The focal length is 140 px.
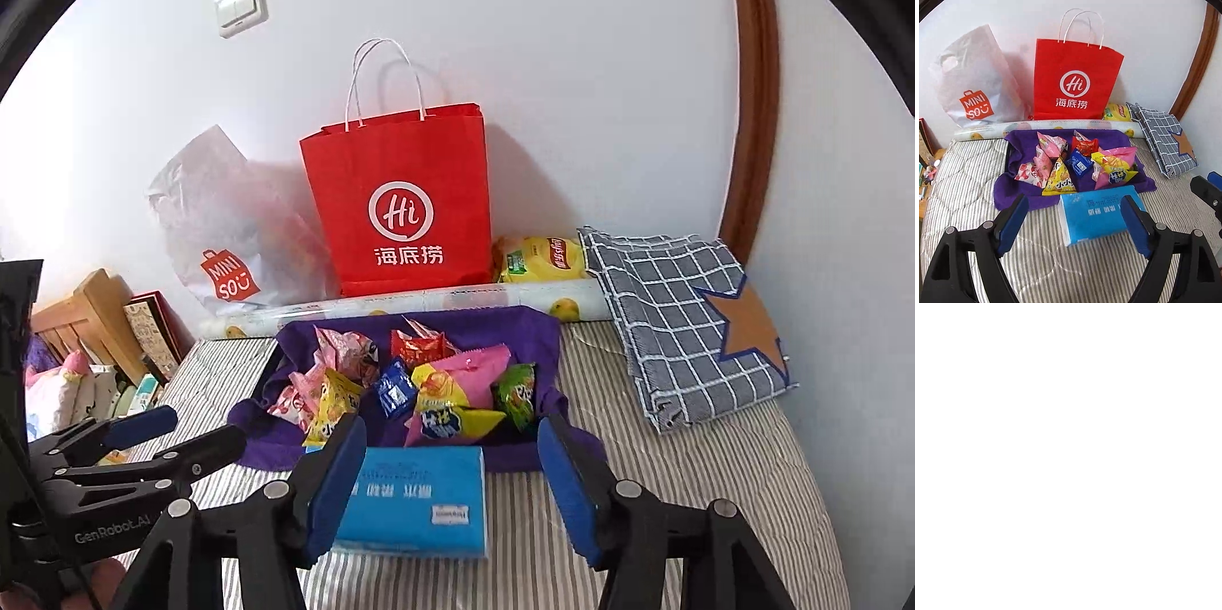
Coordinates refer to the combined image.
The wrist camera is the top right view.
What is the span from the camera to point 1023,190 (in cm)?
28.5

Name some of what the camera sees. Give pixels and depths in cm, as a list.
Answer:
- red paper bag (1074, 81): 36.5 cm
- blue packet (1080, 164): 34.2 cm
- yellow triangular packet (1060, 181): 27.7 cm
- red packet (1085, 145): 36.1 cm
- blue tissue pack (1100, 213): 21.9 cm
- large pink-and-yellow bag (1114, 166): 28.0 cm

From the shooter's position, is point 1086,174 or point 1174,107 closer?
point 1086,174

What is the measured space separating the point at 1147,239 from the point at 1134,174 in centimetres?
24.7

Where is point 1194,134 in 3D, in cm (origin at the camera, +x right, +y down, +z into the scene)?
(60.5, -9.4, 50.5)

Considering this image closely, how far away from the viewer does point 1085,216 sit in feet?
0.697

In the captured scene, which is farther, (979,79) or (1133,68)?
(1133,68)

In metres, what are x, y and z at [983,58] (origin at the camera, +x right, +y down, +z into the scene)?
(-0.198, -0.214, 0.231)

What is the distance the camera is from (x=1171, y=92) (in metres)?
0.533

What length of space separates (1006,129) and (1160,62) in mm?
631

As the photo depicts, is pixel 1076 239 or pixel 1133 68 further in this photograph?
pixel 1133 68

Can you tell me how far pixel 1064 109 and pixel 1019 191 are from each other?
0.908ft

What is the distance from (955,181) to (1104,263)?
0.384 m

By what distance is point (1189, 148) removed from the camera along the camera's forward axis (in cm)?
46.0

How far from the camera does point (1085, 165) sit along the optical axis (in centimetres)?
34.2

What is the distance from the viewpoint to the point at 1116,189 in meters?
0.260

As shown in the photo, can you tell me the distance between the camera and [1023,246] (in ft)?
0.685

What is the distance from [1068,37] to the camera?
0.346 metres
